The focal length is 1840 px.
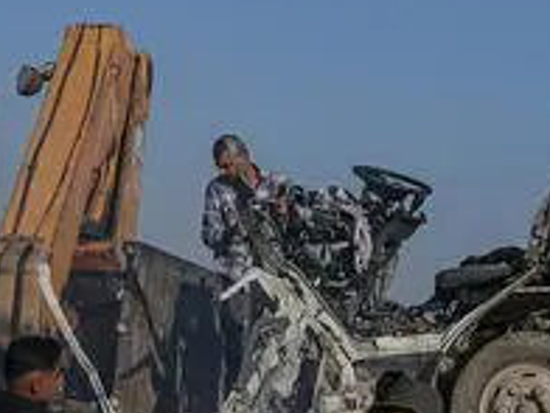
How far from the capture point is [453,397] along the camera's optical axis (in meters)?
8.36

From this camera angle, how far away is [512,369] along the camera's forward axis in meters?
8.29

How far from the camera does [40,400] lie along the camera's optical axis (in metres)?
6.10

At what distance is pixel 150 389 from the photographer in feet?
31.5

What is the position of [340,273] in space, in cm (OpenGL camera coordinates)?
(33, -34, -923)

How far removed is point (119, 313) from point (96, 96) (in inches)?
49.9

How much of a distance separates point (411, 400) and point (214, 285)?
5.75 metres

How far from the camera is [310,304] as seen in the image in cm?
895

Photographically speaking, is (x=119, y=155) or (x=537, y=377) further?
(x=119, y=155)

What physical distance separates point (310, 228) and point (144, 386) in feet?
3.96

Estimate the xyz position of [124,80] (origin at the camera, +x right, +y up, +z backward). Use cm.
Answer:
(-82, 69, -1027)

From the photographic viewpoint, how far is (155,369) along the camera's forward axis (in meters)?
9.65

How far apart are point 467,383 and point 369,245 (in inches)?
47.2

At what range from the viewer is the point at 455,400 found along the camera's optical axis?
8.33 metres

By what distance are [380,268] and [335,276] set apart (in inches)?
9.3

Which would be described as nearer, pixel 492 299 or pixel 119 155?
pixel 492 299

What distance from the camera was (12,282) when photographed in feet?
30.4

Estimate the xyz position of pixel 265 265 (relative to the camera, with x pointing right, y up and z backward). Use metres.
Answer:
(-0.05, -0.29, -9.06)

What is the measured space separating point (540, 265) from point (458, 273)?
1.34 ft

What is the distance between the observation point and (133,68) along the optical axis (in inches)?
406
